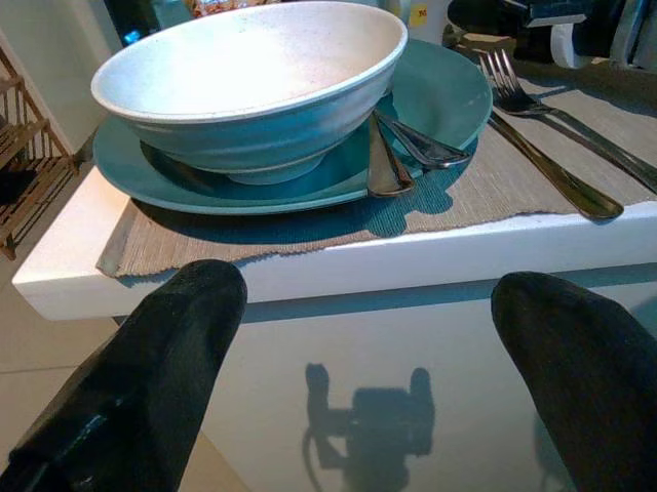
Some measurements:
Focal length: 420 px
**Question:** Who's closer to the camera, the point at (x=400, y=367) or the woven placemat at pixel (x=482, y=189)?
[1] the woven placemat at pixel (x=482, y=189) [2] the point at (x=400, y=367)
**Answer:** 1

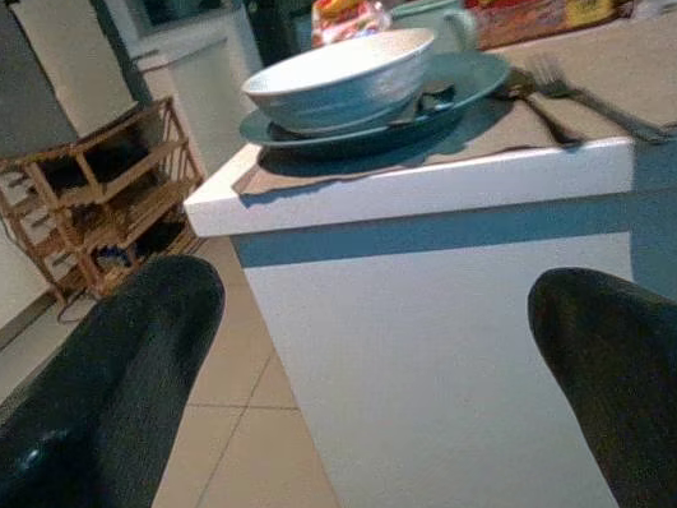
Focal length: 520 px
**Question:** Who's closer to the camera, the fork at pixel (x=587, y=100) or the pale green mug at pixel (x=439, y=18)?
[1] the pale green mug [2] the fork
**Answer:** 2

